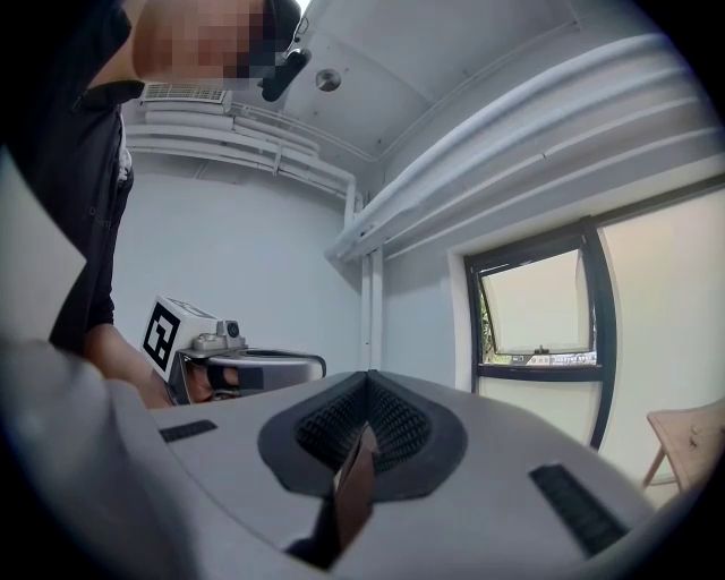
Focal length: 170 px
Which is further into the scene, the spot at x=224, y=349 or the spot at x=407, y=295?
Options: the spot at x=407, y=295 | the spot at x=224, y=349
the spot at x=407, y=295
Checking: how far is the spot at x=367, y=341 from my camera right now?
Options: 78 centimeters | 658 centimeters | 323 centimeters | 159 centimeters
159 centimeters
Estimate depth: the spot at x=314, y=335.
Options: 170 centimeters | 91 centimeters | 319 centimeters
170 centimeters
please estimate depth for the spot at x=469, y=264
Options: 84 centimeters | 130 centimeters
130 centimeters
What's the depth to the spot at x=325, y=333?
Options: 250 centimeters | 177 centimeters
177 centimeters
